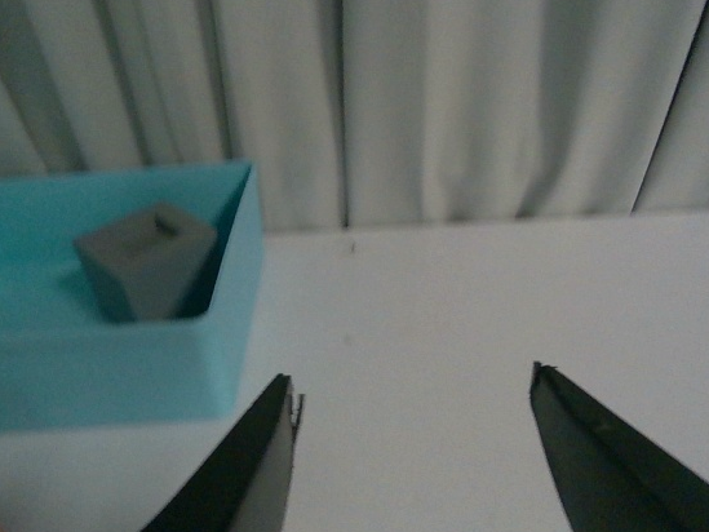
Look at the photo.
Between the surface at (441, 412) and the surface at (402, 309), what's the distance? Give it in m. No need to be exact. 0.12
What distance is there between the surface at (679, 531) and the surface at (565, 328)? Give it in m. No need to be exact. 0.41
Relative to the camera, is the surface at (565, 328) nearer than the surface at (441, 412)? No.
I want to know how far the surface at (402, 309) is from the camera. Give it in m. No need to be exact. 0.47
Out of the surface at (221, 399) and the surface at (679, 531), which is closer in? surface at (679, 531)
